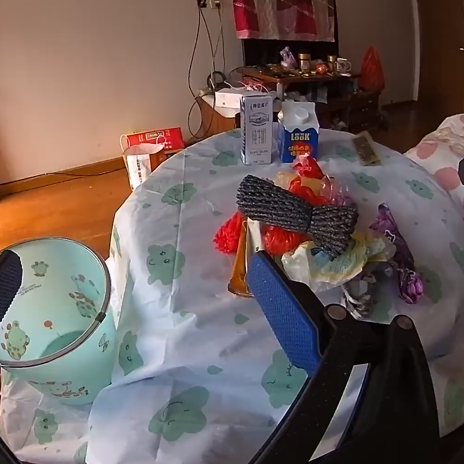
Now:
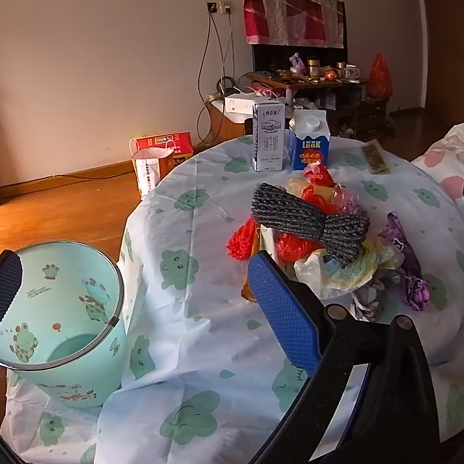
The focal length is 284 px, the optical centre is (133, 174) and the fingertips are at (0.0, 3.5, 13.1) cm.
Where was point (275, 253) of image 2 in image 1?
[262, 247]
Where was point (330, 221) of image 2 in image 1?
[317, 212]
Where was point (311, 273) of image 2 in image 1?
[299, 266]
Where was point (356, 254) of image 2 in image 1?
[345, 247]
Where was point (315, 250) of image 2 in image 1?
[302, 243]
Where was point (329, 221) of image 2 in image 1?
[316, 213]
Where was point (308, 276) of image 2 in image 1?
[296, 269]
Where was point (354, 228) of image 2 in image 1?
[342, 220]
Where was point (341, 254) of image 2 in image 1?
[330, 247]
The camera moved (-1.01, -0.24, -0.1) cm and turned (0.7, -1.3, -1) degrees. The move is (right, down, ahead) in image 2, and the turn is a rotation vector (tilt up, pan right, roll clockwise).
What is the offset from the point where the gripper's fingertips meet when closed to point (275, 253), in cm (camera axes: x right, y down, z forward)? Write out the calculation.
Match in image 1: (262, 247)
Lens distortion: too large to triangulate
Depth by eye ≈ 26.5 cm
Right of the camera ≈ 14.9 cm
Down from the camera ≈ 8.4 cm
From the fingertips = (right, down, depth) − fingertips = (14.9, 8.4, 26.5) − (0.0, 3.5, 13.1) = (14.9, 4.9, 13.4) cm
Between the fingers? no
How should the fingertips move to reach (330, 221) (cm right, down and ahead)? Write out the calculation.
Match in image 1: (317, 212)
Lens distortion: too large to triangulate
Depth by eye ≈ 20.7 cm
Right of the camera ≈ 17.6 cm
Down from the camera ≈ 4.2 cm
From the fingertips = (right, down, depth) − fingertips = (17.6, 4.2, 20.7) − (0.0, 3.5, 13.1) = (17.6, 0.7, 7.6) cm
Between the fingers? no
